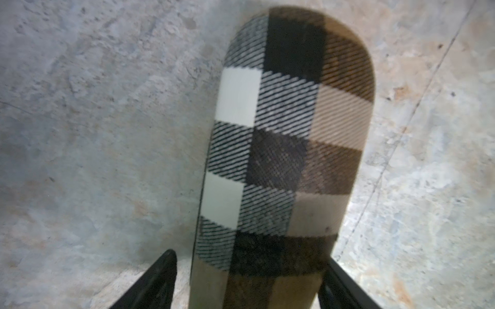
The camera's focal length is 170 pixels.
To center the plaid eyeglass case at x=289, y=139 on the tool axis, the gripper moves 0.6in right and 2.7in up.
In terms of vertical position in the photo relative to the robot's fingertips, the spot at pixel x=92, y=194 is further up.
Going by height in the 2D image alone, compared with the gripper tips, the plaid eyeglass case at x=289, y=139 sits higher.
